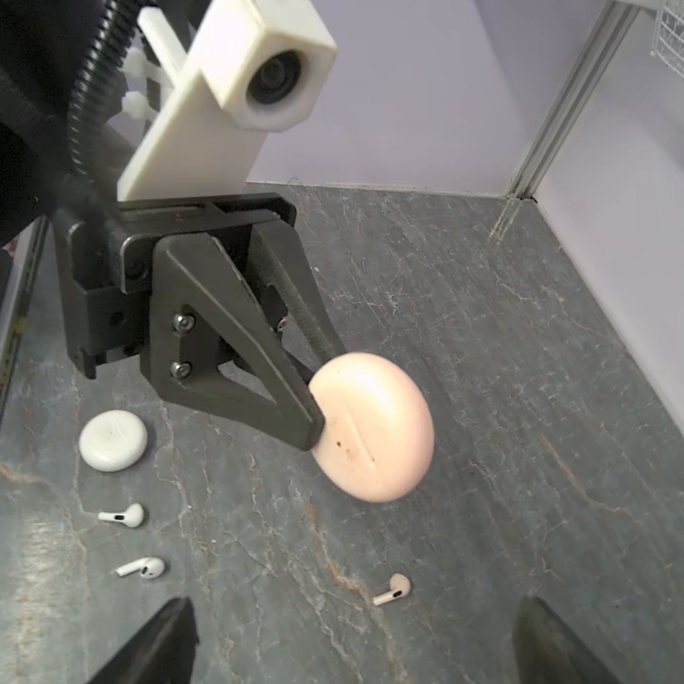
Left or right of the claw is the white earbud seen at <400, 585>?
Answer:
right
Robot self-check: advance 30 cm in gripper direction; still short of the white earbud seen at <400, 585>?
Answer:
no
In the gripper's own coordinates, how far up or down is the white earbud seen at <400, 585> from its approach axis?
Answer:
21.0 cm down
